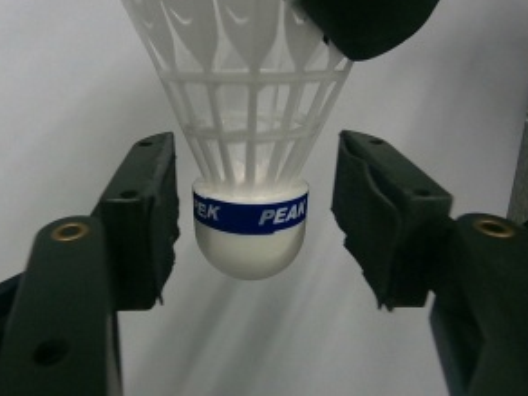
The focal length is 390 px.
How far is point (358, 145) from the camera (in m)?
0.10
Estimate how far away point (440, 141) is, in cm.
20.0
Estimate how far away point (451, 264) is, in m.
0.07
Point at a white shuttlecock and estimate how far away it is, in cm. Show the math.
Position in the image: (252, 73)
Endpoints: (179, 122), (350, 66)
Span in the image = sqrt((350 - 179)**2 + (122 - 66)**2) = 180 px
True span ~ 3.1 cm
Distance from the camera = focal length * true span / span in the image = 390 * 3.1 / 180 = 6.7 cm
